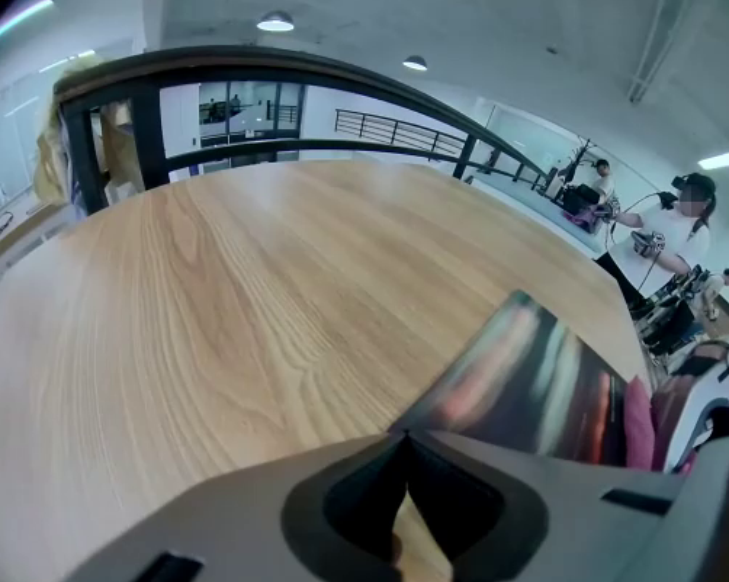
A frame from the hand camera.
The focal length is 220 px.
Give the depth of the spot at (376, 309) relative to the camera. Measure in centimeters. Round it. 17
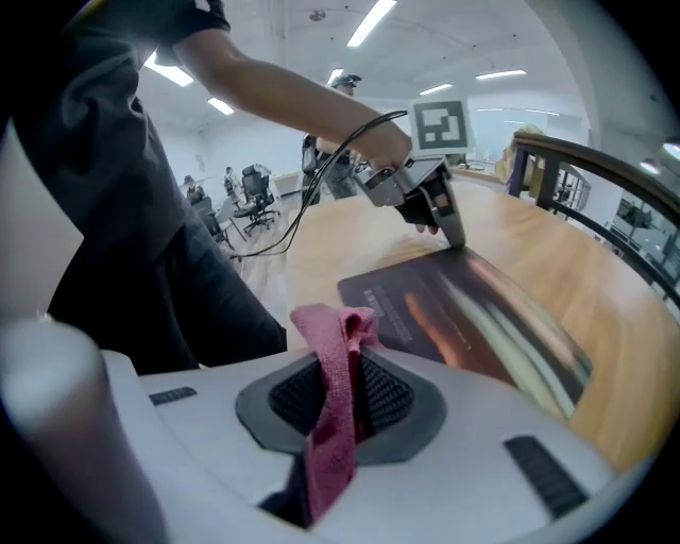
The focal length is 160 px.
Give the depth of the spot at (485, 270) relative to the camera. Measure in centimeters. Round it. 16
